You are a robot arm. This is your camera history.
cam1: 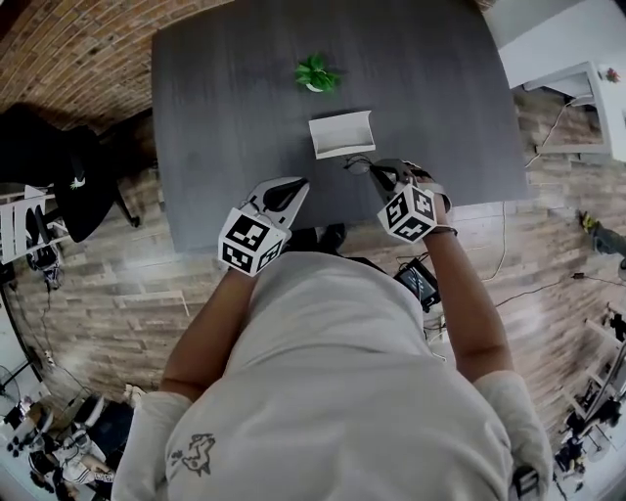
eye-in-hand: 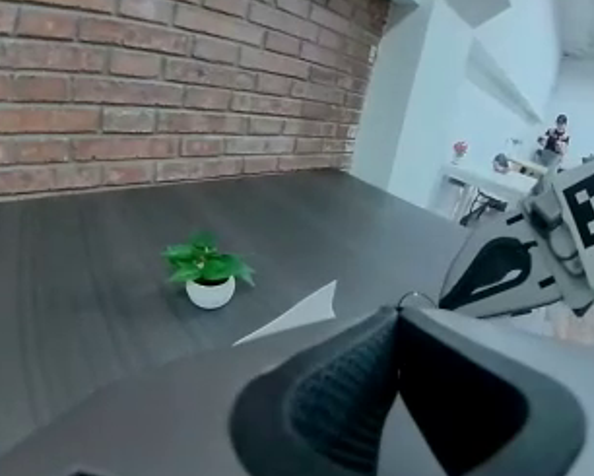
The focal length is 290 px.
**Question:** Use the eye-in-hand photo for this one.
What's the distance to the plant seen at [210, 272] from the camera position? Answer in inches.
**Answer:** 14.9

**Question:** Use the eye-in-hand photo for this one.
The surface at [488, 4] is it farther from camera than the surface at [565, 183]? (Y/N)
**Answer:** Y

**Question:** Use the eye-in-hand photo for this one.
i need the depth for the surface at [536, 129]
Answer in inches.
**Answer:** 123.9

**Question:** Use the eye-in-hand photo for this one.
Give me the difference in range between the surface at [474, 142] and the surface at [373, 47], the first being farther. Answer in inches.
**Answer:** 43.6

